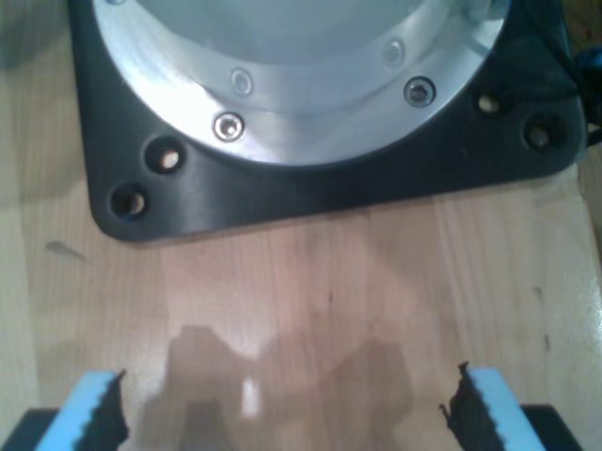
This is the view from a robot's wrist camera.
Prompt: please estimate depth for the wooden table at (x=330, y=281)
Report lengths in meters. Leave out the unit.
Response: 0.171

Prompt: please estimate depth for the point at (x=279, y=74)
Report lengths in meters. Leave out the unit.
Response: 0.111

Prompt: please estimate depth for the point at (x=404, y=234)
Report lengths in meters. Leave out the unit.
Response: 0.170

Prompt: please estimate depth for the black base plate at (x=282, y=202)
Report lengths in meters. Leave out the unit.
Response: 0.170

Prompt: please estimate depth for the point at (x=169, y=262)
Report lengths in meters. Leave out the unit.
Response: 0.176

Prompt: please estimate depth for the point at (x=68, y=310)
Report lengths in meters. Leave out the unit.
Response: 0.177

